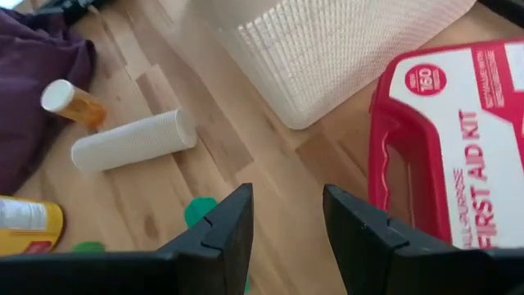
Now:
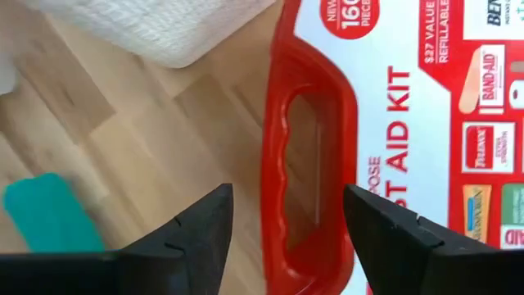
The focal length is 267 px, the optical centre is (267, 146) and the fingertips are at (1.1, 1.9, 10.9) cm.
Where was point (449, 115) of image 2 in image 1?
[515, 138]
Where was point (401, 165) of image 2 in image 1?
[481, 175]
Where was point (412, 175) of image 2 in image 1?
[491, 182]
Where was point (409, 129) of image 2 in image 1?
[483, 150]
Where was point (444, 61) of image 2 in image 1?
[502, 104]
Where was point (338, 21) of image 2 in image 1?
[418, 87]
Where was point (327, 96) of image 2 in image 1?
[414, 136]
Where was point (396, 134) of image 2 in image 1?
[472, 154]
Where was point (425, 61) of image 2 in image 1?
[486, 106]
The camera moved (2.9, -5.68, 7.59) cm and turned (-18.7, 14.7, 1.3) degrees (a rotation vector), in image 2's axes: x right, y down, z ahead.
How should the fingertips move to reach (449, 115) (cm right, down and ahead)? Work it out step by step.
In image 1: (515, 138)
Lens distortion: small
Corrected for the turn = (515, 138) rotated by (18.7, -14.7, -1.3) degrees = (419, 51)
Parallax in y = 51 - 115 = -64 px
Pixels from centre = 51 - 146 = -95 px
Depth = (focal length * move down - pixels from centre * move ahead) / parallax = (267 * (-5.68) - (-95) * 7.59) / (-64) = (-1516.56 - (-721.05)) / (-64) = -795.51 / (-64) = 12.4 cm
Right of the camera = (x - centre x) * depth / focal length = (449 - 267) * 12.4 / 267 = 8.5 cm
Down from the camera = (y - centre y) * depth / focal length = (115 - 146) * 12.4 / 267 = -1.4 cm
Offset = (right, down, depth) - fingertips = (8.5, -1.4, 12.4) - (1.1, 1.9, 10.9) = (7.4, -3.3, 1.5) cm
Is that point where the fingertips would close? no
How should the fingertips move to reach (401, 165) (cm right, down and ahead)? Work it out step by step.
In image 1: (481, 175)
Lens distortion: small
Corrected for the turn = (481, 175) rotated by (18.7, -14.7, -1.3) degrees = (388, 85)
Parallax in y = 85 - 165 = -80 px
Pixels from centre = 85 - 146 = -61 px
Depth = (focal length * move down - pixels from centre * move ahead) / parallax = (267 * (-5.68) - (-61) * 7.59) / (-80) = (-1516.56 - (-462.99)) / (-80) = -1053.57 / (-80) = 13.2 cm
Right of the camera = (x - centre x) * depth / focal length = (401 - 267) * 13.2 / 267 = 6.6 cm
Down from the camera = (y - centre y) * depth / focal length = (165 - 146) * 13.2 / 267 = 0.9 cm
Offset = (right, down, depth) - fingertips = (6.6, 0.9, 13.2) - (1.1, 1.9, 10.9) = (5.5, -1.0, 2.3) cm
Is that point where the fingertips would close? no
